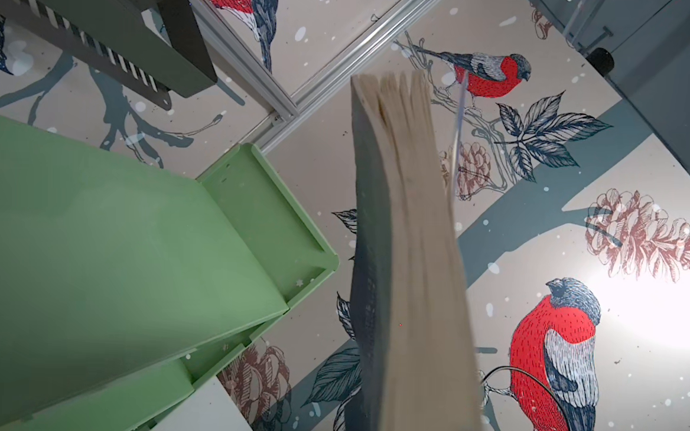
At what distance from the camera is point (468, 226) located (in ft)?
2.508

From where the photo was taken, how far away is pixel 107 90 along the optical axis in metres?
0.613

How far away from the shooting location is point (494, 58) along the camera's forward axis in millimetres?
791

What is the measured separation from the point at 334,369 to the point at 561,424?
17.87 inches

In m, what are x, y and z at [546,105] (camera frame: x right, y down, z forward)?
(0.404, -0.204, 0.748)

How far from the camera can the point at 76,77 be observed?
0.573 metres

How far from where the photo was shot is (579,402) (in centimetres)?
69.1

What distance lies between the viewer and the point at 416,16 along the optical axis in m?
0.852

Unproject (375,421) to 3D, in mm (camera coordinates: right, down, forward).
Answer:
(6, 34, 68)

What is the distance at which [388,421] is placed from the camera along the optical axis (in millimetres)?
68

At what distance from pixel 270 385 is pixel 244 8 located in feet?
2.125

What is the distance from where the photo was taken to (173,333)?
0.301 m

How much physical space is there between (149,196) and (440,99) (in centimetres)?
59.0

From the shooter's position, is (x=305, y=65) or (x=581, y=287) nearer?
(x=581, y=287)

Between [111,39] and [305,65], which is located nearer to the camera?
[111,39]

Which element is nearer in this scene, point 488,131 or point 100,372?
point 100,372

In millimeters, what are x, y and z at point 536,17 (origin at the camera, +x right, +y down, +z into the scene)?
(393, -378, 777)

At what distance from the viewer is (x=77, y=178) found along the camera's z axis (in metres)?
0.341

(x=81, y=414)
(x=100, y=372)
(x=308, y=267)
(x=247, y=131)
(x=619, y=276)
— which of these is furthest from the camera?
(x=247, y=131)

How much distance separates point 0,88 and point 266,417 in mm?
649

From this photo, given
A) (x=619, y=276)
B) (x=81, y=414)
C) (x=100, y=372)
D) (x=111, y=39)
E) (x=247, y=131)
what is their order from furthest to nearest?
(x=247, y=131) > (x=619, y=276) > (x=81, y=414) > (x=111, y=39) > (x=100, y=372)

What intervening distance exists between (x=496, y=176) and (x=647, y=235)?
11.91 inches

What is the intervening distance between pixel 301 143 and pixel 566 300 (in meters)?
0.617
